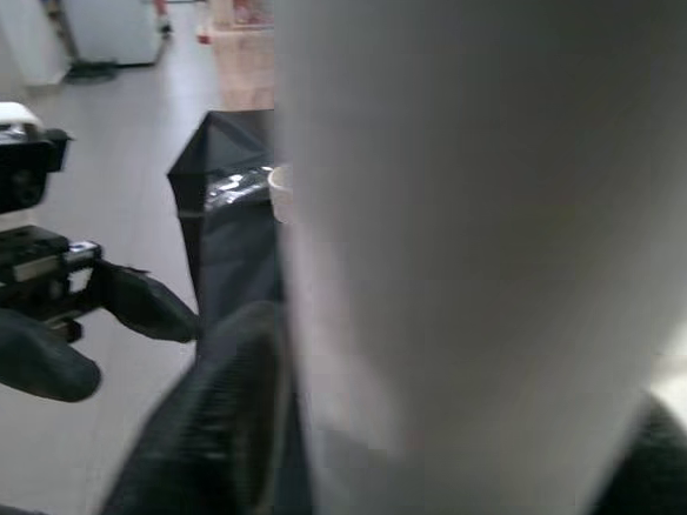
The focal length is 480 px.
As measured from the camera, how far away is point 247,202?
0.43 m

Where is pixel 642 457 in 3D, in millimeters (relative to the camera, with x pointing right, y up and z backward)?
(40, -27, -63)

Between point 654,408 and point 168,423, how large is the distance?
0.222 feet

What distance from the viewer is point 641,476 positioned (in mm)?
62

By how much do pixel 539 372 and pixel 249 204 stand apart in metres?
0.39

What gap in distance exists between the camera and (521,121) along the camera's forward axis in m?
0.05

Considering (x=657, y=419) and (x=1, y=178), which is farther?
(x=1, y=178)

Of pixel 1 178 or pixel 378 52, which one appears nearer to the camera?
pixel 378 52

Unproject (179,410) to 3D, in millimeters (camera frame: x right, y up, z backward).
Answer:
(-22, -21, -65)

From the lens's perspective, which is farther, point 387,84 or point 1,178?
point 1,178

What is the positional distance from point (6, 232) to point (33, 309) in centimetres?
4.0

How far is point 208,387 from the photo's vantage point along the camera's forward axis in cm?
6.9

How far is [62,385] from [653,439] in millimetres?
192

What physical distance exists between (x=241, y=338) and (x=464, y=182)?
4.8 cm

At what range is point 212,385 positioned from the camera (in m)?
0.07

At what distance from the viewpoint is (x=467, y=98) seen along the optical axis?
5.1 cm

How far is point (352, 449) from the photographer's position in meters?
0.07

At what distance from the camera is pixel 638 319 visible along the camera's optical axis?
6.0cm

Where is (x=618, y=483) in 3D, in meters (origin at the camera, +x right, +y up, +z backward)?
(0.037, -0.031, -0.064)

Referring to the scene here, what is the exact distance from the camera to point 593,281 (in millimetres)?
57
